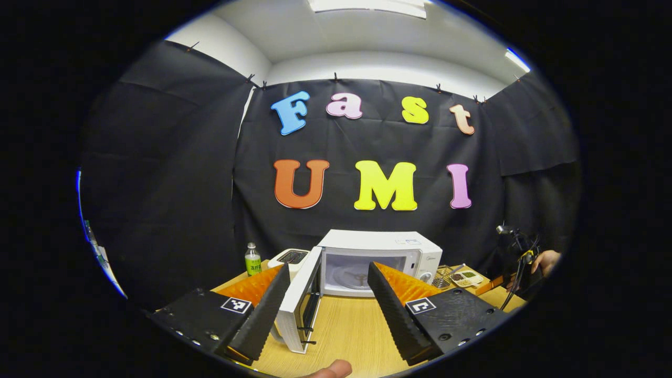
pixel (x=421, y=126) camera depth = 0.847 metres
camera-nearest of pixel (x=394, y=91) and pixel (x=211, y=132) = pixel (x=211, y=132)
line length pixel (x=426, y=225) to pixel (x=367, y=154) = 0.536 metres
